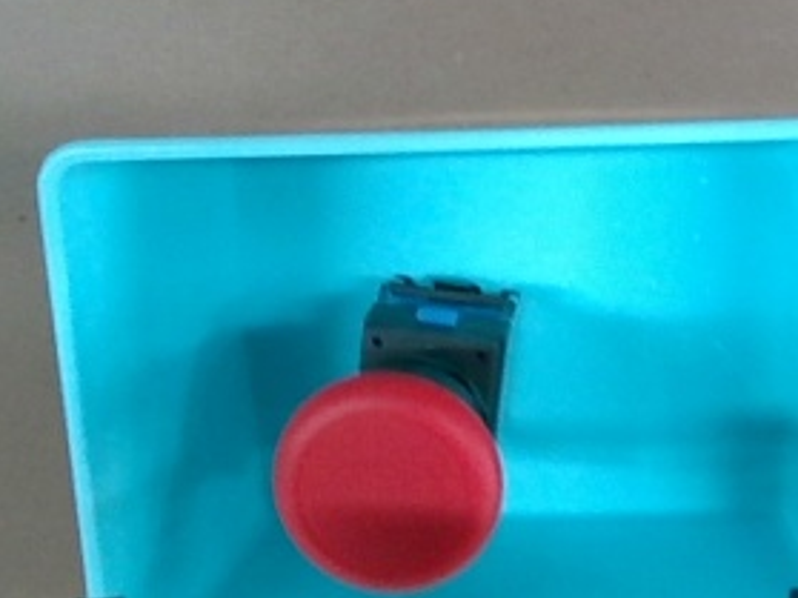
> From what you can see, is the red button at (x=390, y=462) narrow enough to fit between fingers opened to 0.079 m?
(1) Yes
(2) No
1
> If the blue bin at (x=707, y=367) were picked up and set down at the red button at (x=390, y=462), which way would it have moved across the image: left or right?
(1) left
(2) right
1
